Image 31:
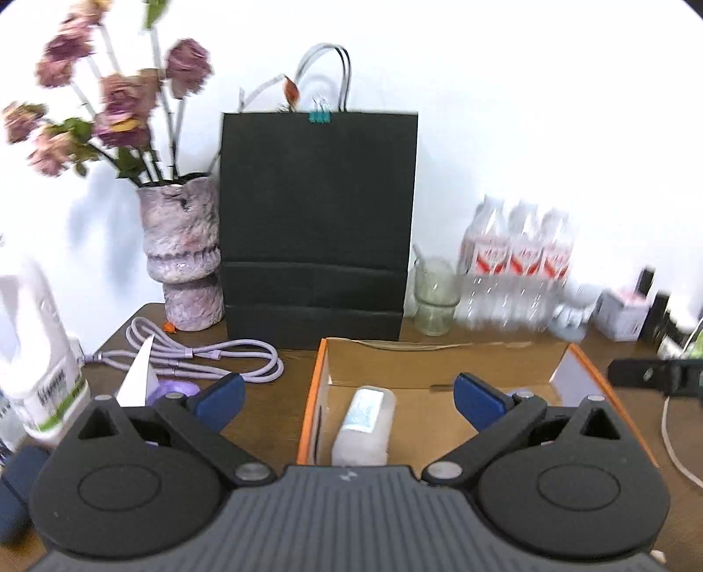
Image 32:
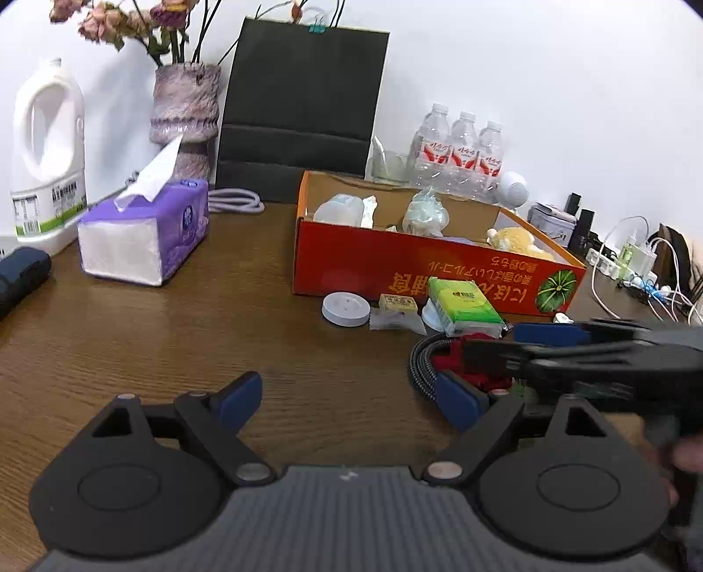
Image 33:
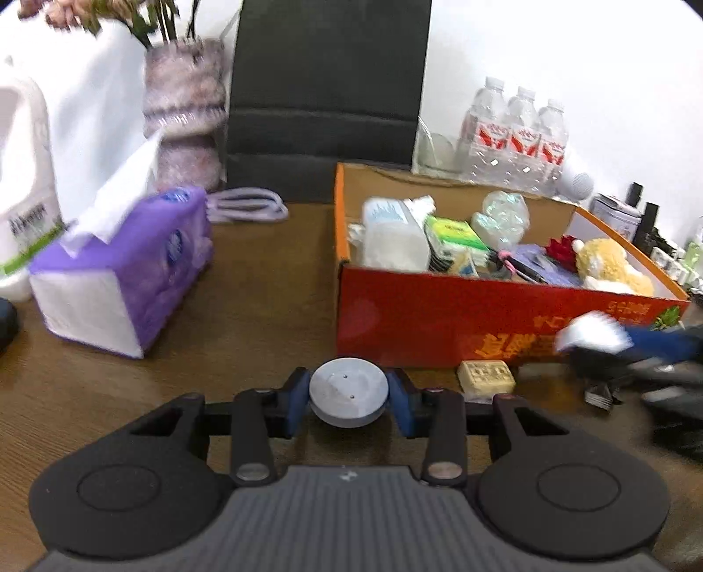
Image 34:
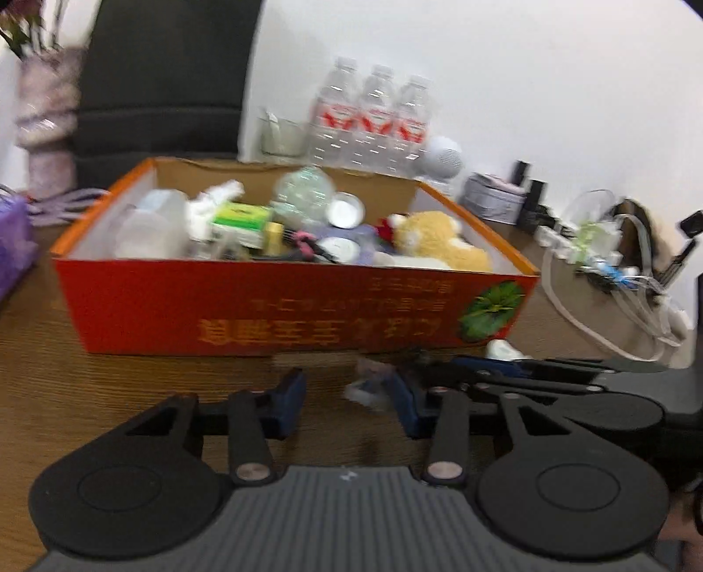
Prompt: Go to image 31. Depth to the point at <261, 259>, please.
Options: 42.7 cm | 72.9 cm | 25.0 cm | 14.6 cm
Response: 42.7 cm

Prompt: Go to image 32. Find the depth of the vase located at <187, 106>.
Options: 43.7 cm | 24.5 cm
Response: 43.7 cm

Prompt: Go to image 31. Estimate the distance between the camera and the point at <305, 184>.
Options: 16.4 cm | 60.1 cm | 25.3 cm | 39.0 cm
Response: 39.0 cm

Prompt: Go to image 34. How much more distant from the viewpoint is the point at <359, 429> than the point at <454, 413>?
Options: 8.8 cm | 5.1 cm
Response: 8.8 cm

